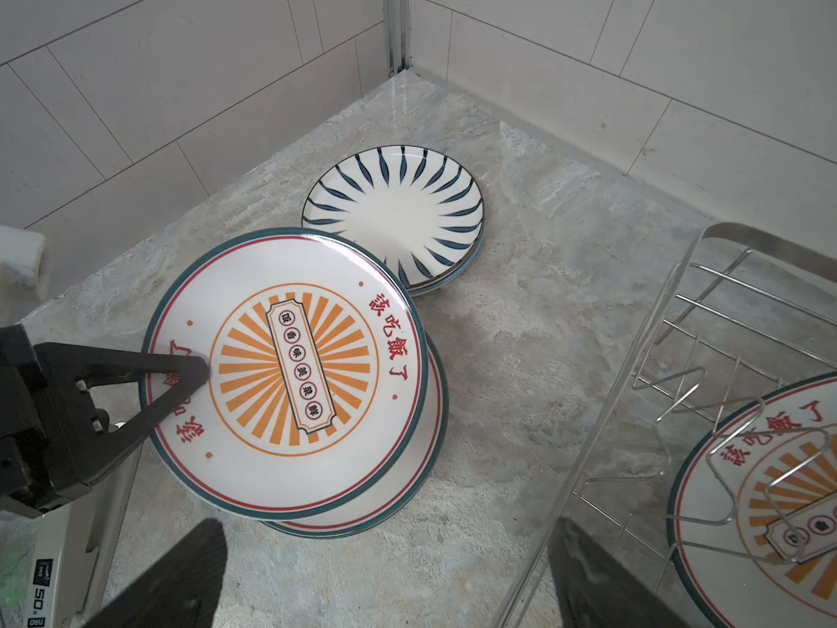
For someone being photographed and looking back at this camera, is the dish rack at (732, 336) on their right or left?
Answer:
left
Assuming x increases rightward, does the dish rack at (732, 336) have a smaller x-coordinate than the image's centre pixel?
Answer:
no
